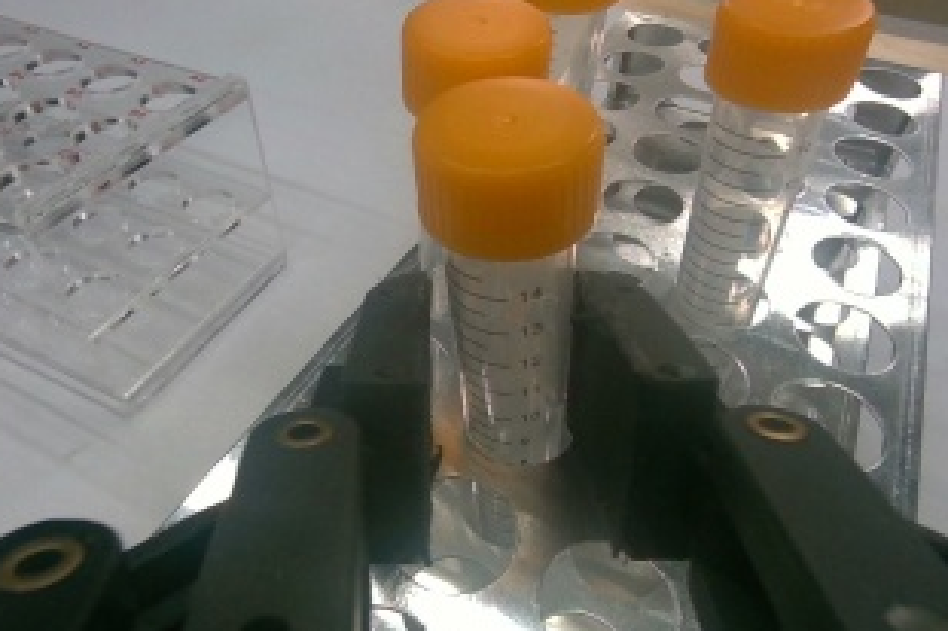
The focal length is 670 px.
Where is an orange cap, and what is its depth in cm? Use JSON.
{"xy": [794, 22], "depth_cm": 8.9}
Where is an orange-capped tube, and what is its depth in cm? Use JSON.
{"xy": [510, 144], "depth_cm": 6.1}
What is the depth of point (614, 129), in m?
0.18
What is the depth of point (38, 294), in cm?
19.9
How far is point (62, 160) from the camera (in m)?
0.17
